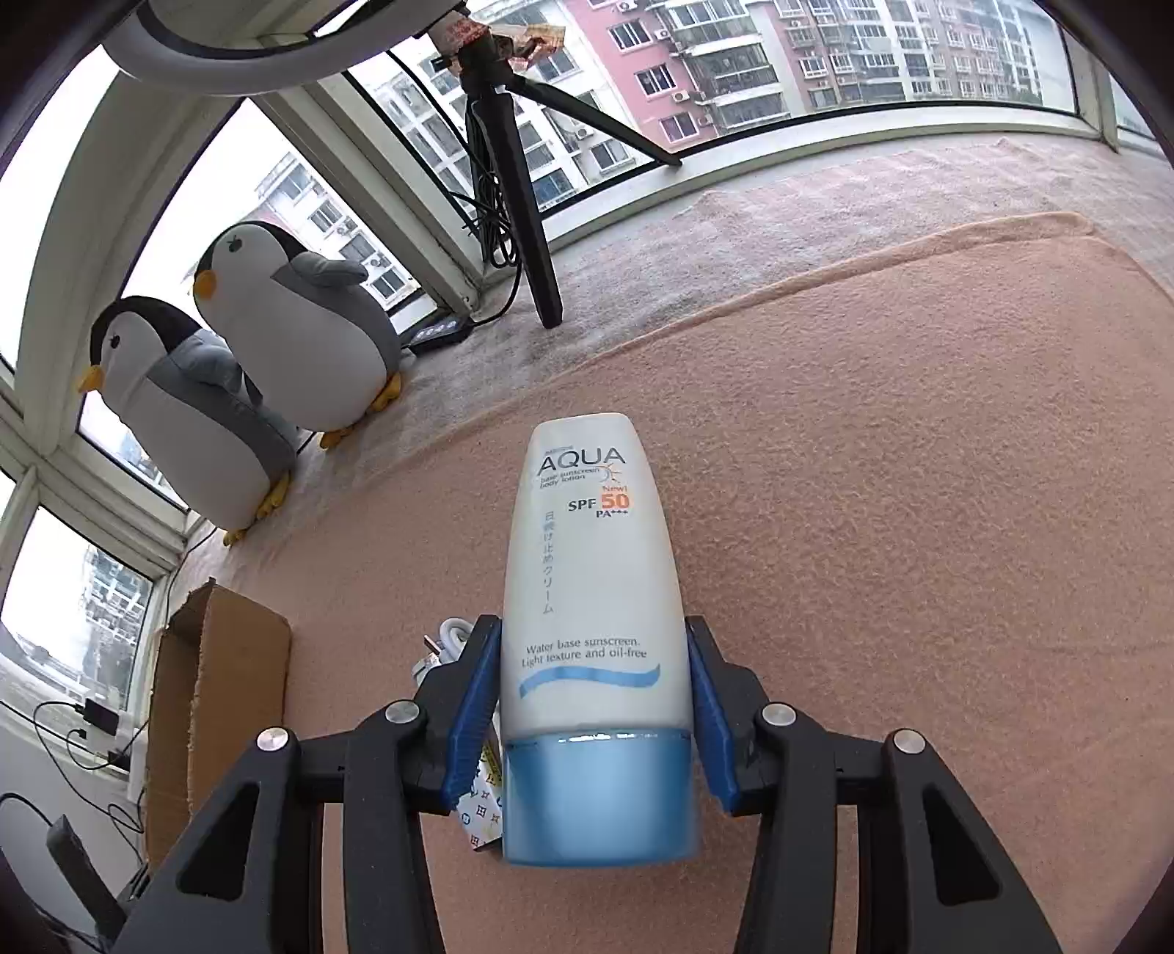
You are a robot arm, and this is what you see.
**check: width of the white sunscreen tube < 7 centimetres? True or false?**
True.

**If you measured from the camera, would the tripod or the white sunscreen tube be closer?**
The white sunscreen tube.

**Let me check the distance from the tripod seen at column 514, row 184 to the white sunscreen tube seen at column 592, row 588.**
~24.2 centimetres.

